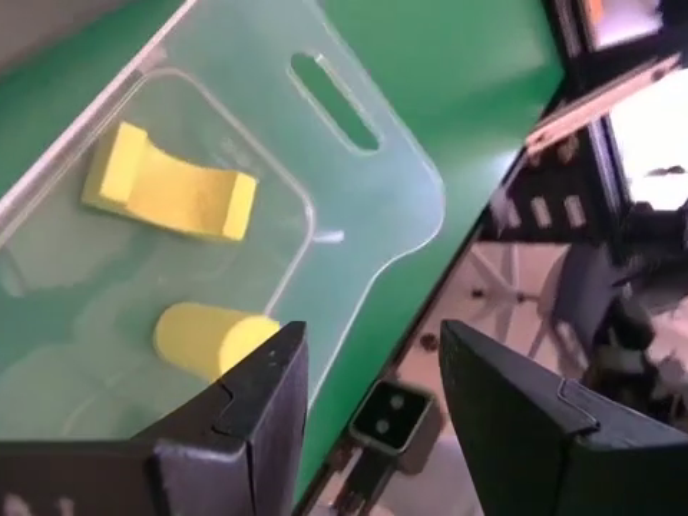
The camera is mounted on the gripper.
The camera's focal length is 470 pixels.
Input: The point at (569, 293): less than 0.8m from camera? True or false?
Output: false
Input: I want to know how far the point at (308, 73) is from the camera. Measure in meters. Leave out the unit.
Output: 0.265
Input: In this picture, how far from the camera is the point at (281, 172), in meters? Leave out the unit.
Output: 0.255
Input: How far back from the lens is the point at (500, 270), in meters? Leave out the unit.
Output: 1.724
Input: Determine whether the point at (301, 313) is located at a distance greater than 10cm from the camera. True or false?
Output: true
